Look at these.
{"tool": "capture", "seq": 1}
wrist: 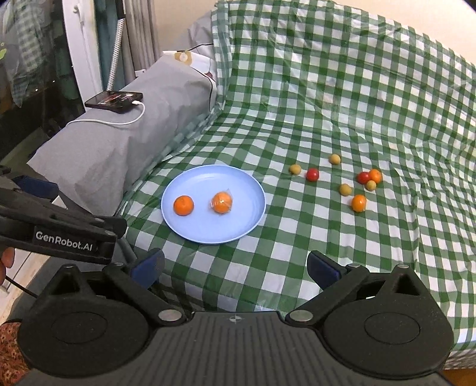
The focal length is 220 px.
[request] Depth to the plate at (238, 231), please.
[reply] 38.9cm.
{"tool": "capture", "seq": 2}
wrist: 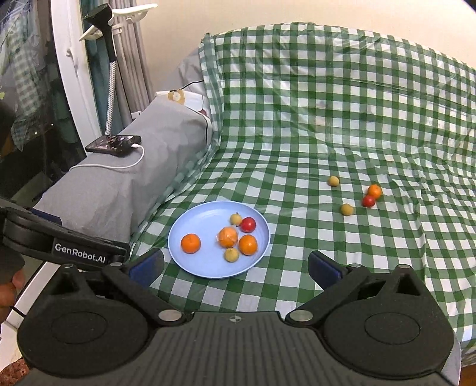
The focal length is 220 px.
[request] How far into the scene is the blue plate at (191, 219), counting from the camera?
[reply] 47.3cm.
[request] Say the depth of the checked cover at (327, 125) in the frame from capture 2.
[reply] 67.8cm.
